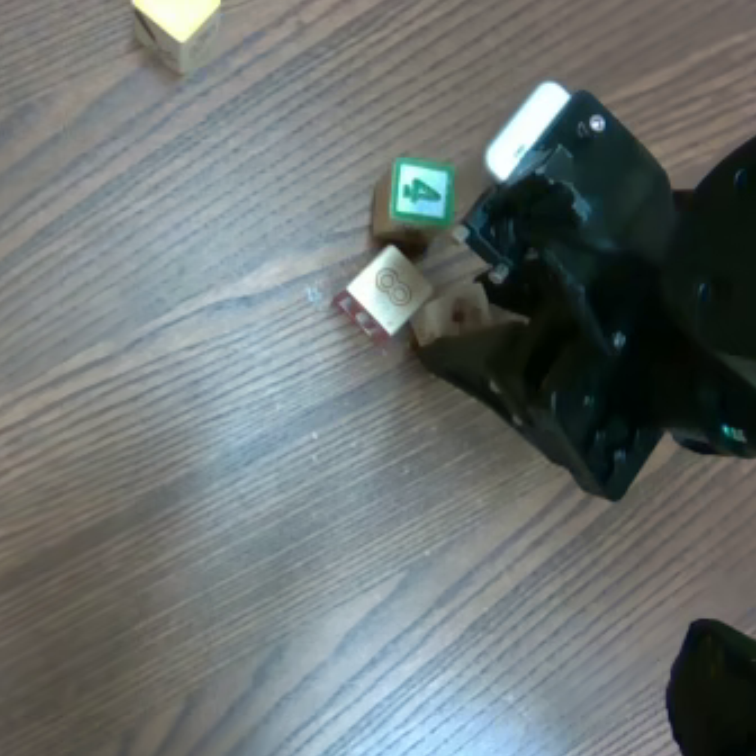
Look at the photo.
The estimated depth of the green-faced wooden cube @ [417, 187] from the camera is 336 millimetres.
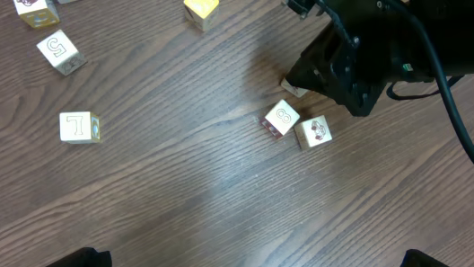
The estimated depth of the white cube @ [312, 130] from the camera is 335 millimetres.
